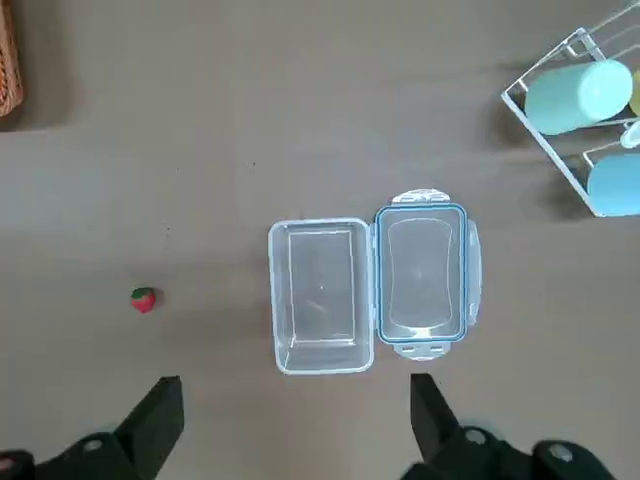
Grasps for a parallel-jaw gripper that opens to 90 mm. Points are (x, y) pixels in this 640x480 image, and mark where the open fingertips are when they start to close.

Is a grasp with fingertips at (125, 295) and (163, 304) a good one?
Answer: Yes

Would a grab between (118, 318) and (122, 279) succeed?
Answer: No

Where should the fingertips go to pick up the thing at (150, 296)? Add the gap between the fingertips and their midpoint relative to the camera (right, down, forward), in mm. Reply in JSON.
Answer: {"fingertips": [[129, 302], [163, 299]], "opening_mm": 49, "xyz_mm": [-254, 86, 560]}

